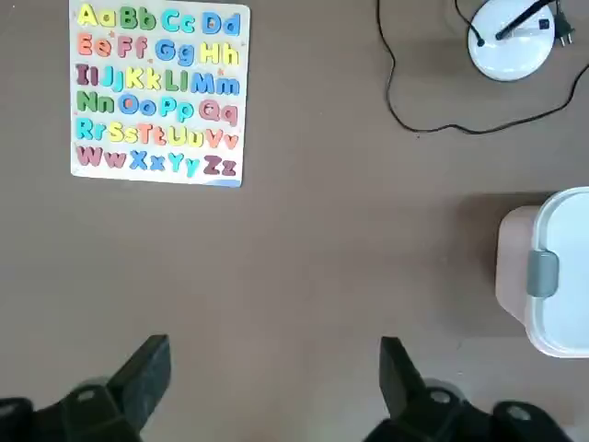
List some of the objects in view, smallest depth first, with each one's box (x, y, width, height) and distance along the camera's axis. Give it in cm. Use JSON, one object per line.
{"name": "white round lamp base", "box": [468, 0, 87, 81], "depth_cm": 59.0}
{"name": "alphabet puzzle board", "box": [69, 0, 181, 187], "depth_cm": 60.8}

